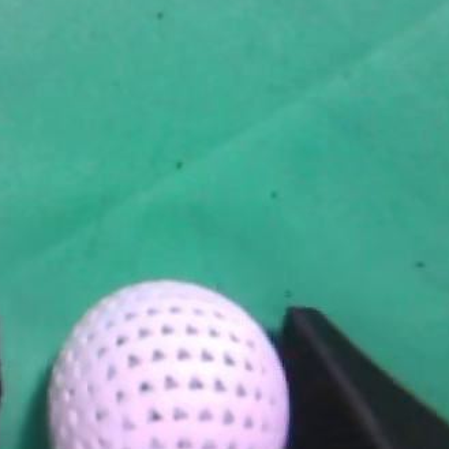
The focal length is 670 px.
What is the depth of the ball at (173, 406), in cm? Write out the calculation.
True size ~ 3.8 cm
Opposite edges: (48, 406), (288, 406)
Apparent size = 288 - 48 = 240 px
Depth = focal length * true size / apparent size = 670 * 3.8 / 240 = 10.6 cm
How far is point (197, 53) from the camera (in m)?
0.13
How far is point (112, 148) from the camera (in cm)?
13.6
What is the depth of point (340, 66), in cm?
13.5
